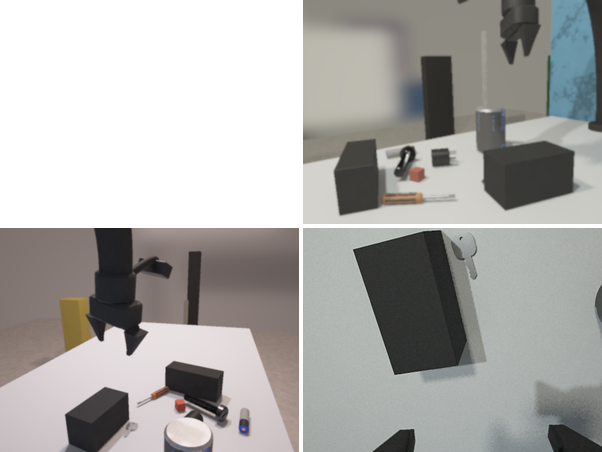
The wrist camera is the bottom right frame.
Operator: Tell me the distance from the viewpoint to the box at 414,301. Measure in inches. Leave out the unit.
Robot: 10.8
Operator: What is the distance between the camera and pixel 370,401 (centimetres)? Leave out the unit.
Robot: 41.3
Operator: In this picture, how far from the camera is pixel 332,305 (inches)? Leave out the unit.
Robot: 14.6
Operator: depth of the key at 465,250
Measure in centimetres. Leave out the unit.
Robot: 31.7
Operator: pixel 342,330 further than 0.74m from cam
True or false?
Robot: False.
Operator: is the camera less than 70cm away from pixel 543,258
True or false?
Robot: True.
